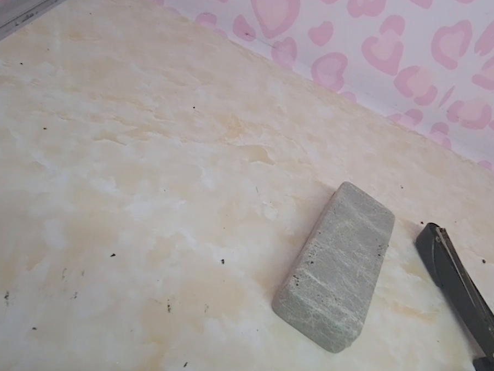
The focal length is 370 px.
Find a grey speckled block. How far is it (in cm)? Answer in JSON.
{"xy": [324, 296], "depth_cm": 27.5}
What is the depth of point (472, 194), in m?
0.560
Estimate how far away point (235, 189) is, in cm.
35.7
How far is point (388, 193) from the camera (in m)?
0.463
